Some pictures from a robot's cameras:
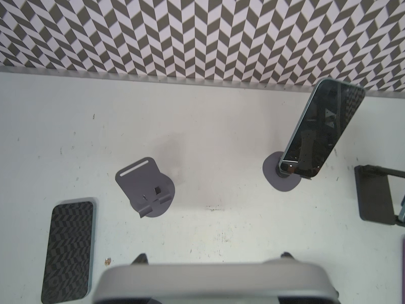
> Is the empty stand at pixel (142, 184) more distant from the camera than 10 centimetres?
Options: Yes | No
Yes
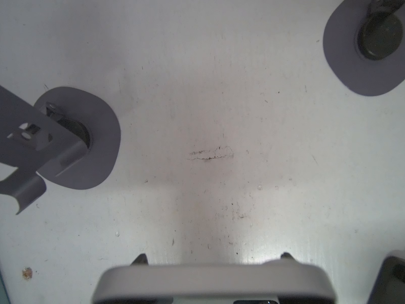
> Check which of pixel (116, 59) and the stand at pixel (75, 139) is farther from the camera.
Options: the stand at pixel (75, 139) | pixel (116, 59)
pixel (116, 59)
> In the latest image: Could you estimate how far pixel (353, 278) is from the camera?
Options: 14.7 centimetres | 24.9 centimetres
14.7 centimetres
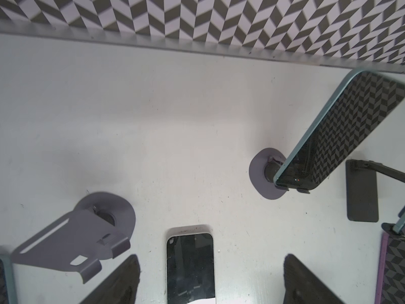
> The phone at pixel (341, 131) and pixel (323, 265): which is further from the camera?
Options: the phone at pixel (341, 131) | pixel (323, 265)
pixel (323, 265)
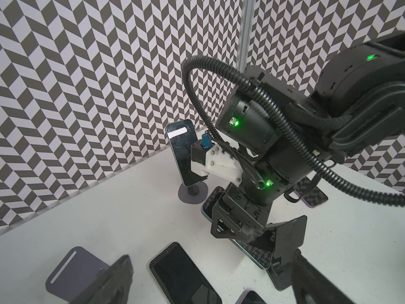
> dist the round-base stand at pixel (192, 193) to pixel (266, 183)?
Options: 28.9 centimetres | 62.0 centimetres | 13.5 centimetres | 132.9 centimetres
28.9 centimetres
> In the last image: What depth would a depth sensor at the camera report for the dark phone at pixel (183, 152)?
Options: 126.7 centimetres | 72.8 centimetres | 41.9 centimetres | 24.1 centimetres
41.9 centimetres
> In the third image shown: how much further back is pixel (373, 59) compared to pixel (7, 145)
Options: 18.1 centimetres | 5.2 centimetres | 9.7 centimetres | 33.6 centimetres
18.1 centimetres
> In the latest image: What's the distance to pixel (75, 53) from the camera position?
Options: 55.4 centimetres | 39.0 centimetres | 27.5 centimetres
39.0 centimetres
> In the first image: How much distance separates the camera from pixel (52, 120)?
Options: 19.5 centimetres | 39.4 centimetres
39.4 centimetres
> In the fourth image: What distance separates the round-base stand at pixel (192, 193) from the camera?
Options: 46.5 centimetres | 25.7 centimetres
46.5 centimetres
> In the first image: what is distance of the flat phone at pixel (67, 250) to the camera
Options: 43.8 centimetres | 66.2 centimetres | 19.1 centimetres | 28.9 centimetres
28.9 centimetres
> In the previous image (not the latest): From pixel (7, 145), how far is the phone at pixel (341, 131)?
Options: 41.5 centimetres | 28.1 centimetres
41.5 centimetres
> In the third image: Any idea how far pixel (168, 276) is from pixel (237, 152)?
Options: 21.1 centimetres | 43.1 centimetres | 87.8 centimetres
21.1 centimetres
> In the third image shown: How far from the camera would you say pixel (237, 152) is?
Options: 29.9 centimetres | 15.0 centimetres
29.9 centimetres
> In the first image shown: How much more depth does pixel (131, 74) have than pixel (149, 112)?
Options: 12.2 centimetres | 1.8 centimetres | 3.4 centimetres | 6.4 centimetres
6.4 centimetres
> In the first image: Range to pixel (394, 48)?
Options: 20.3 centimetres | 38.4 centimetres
38.4 centimetres
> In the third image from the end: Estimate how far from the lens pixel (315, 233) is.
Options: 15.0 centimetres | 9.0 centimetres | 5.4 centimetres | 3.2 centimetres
15.0 centimetres
